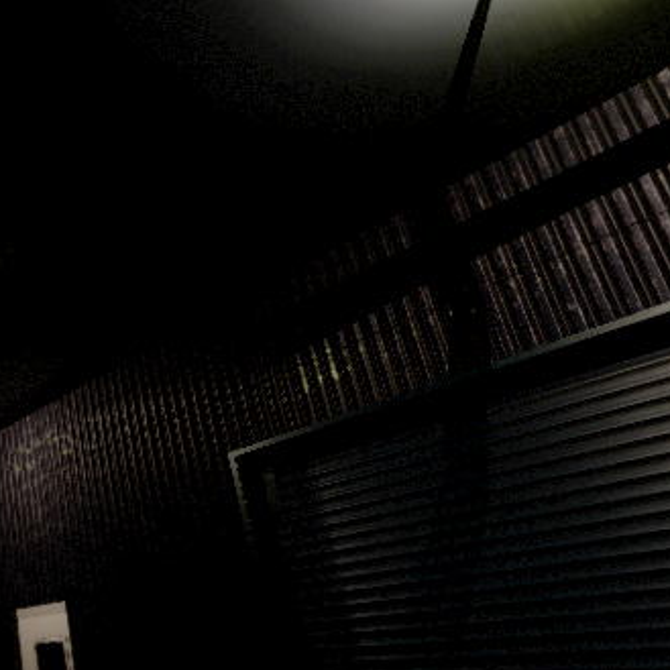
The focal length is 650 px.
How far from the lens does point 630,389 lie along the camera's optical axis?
461 cm

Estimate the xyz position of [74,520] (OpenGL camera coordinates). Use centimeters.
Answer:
(-320, -225, -771)

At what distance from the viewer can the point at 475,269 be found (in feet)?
16.1

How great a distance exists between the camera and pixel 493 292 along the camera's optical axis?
4.82 m

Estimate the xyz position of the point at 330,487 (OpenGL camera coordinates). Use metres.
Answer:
(-0.08, -1.34, -5.93)

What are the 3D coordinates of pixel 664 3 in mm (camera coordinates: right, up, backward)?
(1669, 1726, -3538)

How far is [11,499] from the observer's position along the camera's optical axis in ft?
28.2

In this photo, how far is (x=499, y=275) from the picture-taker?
15.8 ft

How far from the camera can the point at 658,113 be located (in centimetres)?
426

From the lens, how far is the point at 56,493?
7.96 metres

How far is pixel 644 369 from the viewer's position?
4.56 metres

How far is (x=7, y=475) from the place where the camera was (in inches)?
343
